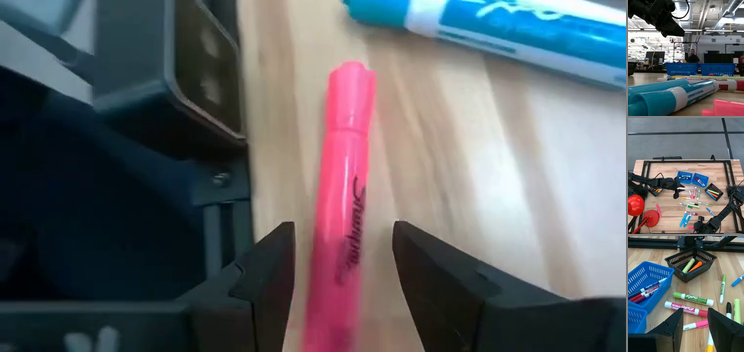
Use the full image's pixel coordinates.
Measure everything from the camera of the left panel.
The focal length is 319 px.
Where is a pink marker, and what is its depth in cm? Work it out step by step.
Pixel: (341, 204)
Endpoints: (316, 205), (364, 210)
Size in pixels = sqrt((364 - 316)**2 + (210 - 205)**2) = 48 px
Actual size ~ 1.6 cm
Depth = focal length * actual size / size in pixels = 319 * 1.6 / 48 = 10.6 cm
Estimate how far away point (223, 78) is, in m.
0.115
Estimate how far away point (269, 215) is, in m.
0.120
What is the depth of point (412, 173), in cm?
11.4
